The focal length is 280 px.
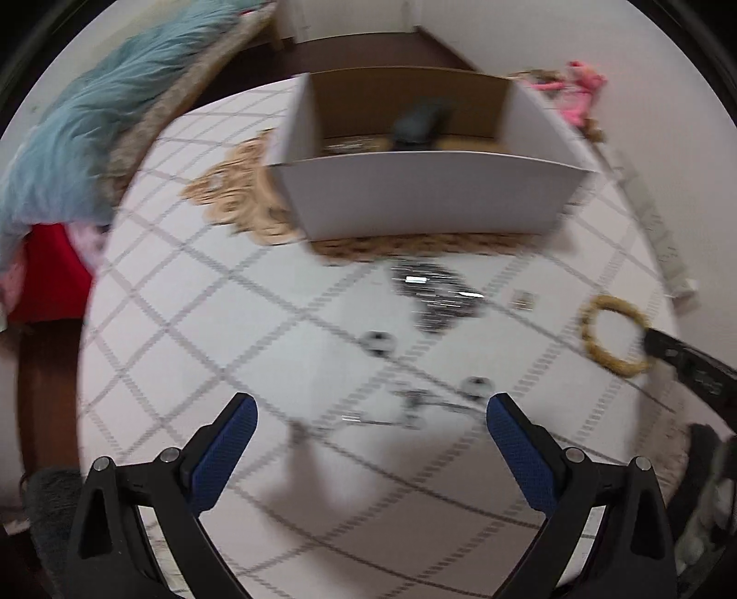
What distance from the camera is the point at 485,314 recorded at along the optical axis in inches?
6.26

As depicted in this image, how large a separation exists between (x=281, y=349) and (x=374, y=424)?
6.7 cm

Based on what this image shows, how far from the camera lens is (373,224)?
0.165 metres

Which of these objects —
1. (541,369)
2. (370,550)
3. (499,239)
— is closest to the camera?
(370,550)

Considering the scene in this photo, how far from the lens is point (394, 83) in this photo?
16.5 cm

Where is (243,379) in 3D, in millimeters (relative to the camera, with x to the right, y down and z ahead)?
(-75, 39, 152)

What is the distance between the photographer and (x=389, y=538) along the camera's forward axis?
0.119 metres

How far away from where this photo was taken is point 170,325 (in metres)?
0.165

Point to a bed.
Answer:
(83, 138)

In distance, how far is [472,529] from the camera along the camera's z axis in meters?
0.117

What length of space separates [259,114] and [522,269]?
313mm

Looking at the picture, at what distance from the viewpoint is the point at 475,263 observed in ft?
0.560

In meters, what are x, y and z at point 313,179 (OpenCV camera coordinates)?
(-0.027, -0.065, 0.124)

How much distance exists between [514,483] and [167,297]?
0.263 meters

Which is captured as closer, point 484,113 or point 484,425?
point 484,425

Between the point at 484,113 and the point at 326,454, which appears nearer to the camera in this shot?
the point at 326,454

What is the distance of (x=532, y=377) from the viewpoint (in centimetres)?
14.5

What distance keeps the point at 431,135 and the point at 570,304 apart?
0.477 feet
